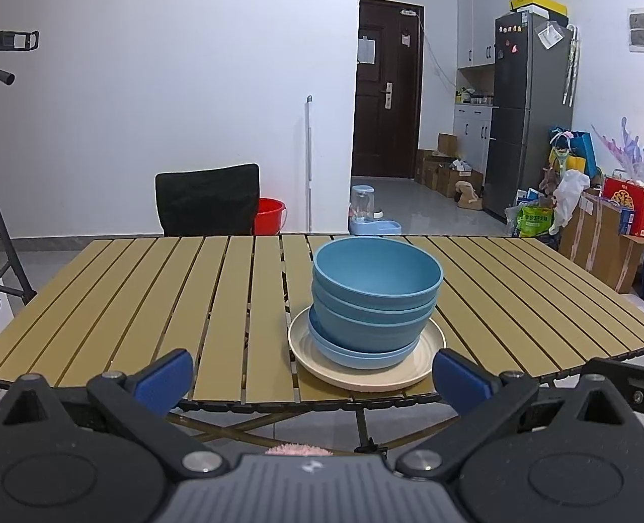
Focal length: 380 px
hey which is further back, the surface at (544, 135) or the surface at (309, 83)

The surface at (544, 135)

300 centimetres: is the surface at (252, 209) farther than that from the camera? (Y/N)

N

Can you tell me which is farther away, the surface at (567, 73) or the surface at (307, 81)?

The surface at (567, 73)

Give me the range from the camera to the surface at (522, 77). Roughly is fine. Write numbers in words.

Two hundred forty-one centimetres

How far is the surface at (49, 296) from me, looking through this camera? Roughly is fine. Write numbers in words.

Fifty-five centimetres

